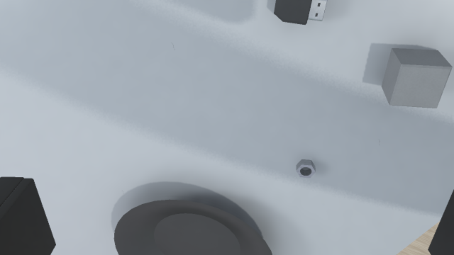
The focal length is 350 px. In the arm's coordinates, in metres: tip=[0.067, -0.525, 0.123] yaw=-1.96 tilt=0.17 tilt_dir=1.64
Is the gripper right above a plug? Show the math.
Plug: pixel (300, 10)
Going straight down, the gripper lands at: (275, 26)
Offset right in the picture ≈ 0.013 m
Offset up in the picture ≈ 0.013 m
Picture right, in the arm's axes = (cos(yaw), sin(yaw)) = (cos(-1.96), sin(-1.96)) = (-0.379, -0.925)
Picture up, in the arm's axes = (-sin(yaw), cos(yaw)) = (0.925, -0.379)
Move = offset right × picture right + offset up × picture up = 0.013 × (-0.379, -0.925) + 0.013 × (0.925, -0.379) = (0.007, -0.017) m
New position = tip + move = (0.067, -0.525) + (0.007, -0.017) = (0.074, -0.542) m
Distance to move = √(0.007² + (-0.017)²) = 0.018 m
Lined up (within 0.02 m)? 0.018 < 0.02, so yes
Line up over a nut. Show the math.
Nut: pixel (306, 172)
Going straight down, the gripper lands at: (275, 26)
Offset right in the picture ≈ 0.033 m
Offset up in the picture ≈ -0.113 m
Picture right, in the arm's axes = (cos(yaw), sin(yaw)) = (cos(-1.96), sin(-1.96)) = (-0.379, -0.925)
Picture up, in the arm's axes = (-sin(yaw), cos(yaw)) = (0.925, -0.379)
Move = offset right × picture right + offset up × picture up = 0.033 × (-0.379, -0.925) + (-0.113) × (0.925, -0.379) = (-0.117, 0.012) m
New position = tip + move = (0.067, -0.525) + (-0.117, 0.012) = (-0.050, -0.513) m
Distance to move = √((-0.117)² + 0.012²) = 0.118 m
Lined up before moving (within 0.02 m)? 0.118 ≥ 0.02, so no
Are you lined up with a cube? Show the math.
Cube: pixel (416, 77)
Going straight down, the gripper lands at: (275, 26)
Offset right in the picture ≈ 0.080 m
Offset up in the picture ≈ -0.016 m
Picture right, in the arm's axes = (cos(yaw), sin(yaw)) = (cos(-1.96), sin(-1.96)) = (-0.379, -0.925)
Picture up, in the arm's axes = (-sin(yaw), cos(yaw)) = (0.925, -0.379)
Move = offset right × picture right + offset up × picture up = 0.080 × (-0.379, -0.925) + (-0.016) × (0.925, -0.379) = (-0.045, -0.068) m
New position = tip + move = (0.067, -0.525) + (-0.045, -0.068) = (0.022, -0.593) m
Distance to move = √((-0.045)² + (-0.068)²) = 0.082 m
Lined up (within 0.02 m)? 0.082 ≥ 0.02, so no
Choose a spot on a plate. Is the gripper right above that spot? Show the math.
Plate: pixel (185, 231)
Going straight down, the gripper lands at: (275, 26)
Offset right in the picture ≈ -0.069 m
Offset up in the picture ≈ -0.203 m
Picture right, in the arm's axes = (cos(yaw), sin(yaw)) = (cos(-1.96), sin(-1.96)) = (-0.379, -0.925)
Picture up, in the arm's axes = (-sin(yaw), cos(yaw)) = (0.925, -0.379)
Move = offset right × picture right + offset up × picture up = -0.069 × (-0.379, -0.925) + (-0.203) × (0.925, -0.379) = (-0.162, 0.141) m
New position = tip + move = (0.067, -0.525) + (-0.162, 0.141) = (-0.095, -0.384) m
Distance to move = √((-0.162)² + 0.141²) = 0.215 m
Lined up (within 0.02 m)? 0.215 ≥ 0.02, so no
